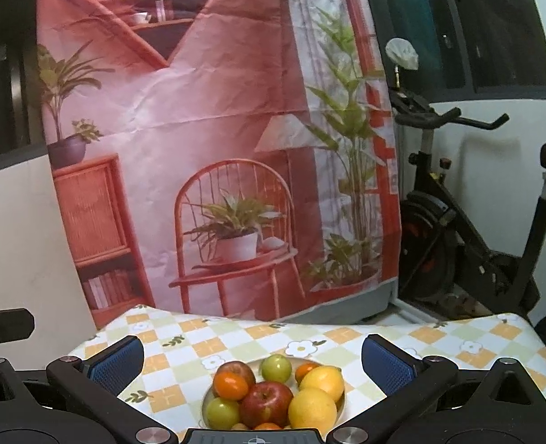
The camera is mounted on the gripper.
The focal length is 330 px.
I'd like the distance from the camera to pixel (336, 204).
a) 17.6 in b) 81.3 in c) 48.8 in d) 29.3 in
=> c
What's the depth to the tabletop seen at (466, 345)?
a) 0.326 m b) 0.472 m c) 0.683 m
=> b
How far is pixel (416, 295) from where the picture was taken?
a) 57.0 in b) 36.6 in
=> a
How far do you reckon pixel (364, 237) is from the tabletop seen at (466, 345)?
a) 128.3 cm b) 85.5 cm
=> b
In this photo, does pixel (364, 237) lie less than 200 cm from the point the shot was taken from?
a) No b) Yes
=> b
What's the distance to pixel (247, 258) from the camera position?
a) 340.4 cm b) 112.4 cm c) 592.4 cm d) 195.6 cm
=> b
